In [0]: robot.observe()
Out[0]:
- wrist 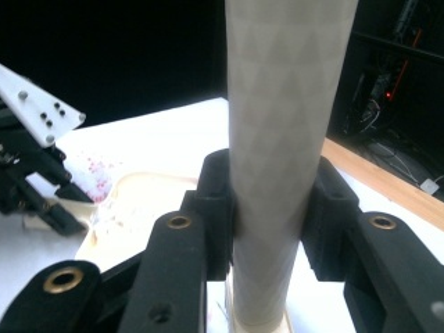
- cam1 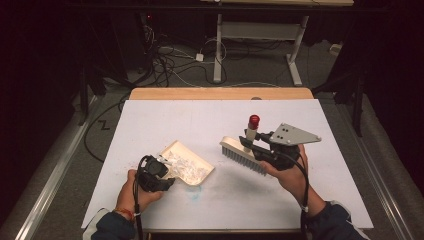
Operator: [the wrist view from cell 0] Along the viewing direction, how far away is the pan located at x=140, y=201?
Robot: around 35.2 centimetres
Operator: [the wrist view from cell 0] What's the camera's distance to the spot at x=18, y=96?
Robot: around 22.3 centimetres
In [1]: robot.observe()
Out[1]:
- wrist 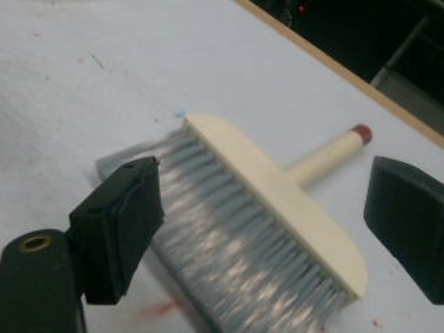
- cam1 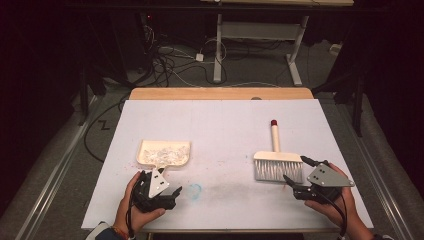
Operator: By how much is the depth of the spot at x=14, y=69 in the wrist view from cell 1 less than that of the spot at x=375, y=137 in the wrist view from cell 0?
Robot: 164.0 centimetres
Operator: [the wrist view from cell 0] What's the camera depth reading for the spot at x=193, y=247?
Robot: around 6.5 centimetres
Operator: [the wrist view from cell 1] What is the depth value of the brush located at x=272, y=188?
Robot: around 19.3 centimetres
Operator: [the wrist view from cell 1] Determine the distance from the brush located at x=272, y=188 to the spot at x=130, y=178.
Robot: around 12.3 centimetres
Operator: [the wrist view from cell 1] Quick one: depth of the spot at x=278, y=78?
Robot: around 34.9 centimetres
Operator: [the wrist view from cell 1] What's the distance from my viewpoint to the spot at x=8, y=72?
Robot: around 22.1 centimetres
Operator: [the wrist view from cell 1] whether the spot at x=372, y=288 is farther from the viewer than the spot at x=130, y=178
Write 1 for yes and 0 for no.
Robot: 1
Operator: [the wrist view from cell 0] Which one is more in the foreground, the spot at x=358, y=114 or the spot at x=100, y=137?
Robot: the spot at x=100, y=137
